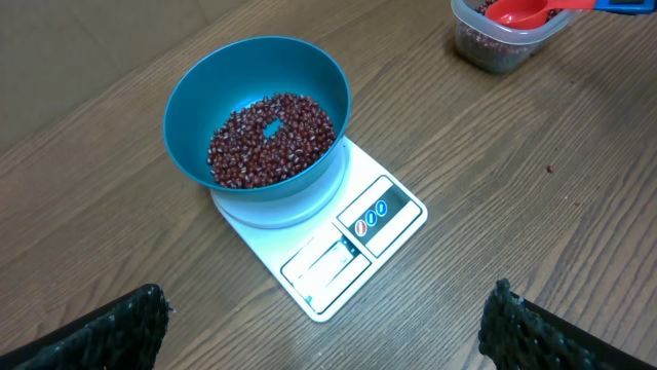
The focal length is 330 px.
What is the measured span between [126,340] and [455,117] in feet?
1.269

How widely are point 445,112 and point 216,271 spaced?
0.311 m

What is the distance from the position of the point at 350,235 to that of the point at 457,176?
0.447ft

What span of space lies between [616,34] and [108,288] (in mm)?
672

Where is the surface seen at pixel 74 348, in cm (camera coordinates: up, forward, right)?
(-3.1, 6.2, -4.8)

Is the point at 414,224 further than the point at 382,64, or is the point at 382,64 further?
the point at 382,64

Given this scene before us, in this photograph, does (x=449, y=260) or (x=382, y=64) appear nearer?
(x=449, y=260)

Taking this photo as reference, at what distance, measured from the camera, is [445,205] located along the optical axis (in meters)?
0.345

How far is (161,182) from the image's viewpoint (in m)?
0.389

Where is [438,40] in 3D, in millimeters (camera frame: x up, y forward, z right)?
(196, 448, 147)

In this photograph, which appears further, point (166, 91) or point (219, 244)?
point (166, 91)

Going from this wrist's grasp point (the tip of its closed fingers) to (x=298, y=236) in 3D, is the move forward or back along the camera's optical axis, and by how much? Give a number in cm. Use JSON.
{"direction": "forward", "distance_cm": 22.5}

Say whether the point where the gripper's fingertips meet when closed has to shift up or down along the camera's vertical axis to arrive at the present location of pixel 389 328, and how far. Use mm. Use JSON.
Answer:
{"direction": "down", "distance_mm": 94}

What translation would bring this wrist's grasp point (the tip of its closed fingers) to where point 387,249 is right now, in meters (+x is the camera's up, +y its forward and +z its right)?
(-0.026, 0.220, 0.055)

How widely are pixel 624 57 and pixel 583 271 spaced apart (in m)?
0.290

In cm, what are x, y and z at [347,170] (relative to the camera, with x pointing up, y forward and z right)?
(1.6, 34.7, 1.8)

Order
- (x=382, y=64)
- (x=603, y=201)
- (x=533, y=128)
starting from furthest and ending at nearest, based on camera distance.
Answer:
(x=382, y=64) → (x=533, y=128) → (x=603, y=201)

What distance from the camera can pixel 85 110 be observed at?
0.454m

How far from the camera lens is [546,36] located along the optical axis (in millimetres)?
348

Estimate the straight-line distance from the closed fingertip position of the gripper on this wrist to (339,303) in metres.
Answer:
0.215

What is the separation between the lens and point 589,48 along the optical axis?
1.372 ft

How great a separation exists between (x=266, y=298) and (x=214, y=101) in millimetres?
207

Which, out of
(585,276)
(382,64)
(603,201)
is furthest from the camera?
(382,64)

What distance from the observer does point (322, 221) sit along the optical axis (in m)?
0.325

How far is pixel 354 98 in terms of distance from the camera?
41.8cm

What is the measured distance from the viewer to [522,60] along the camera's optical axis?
391 mm

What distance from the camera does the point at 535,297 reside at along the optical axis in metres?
0.299
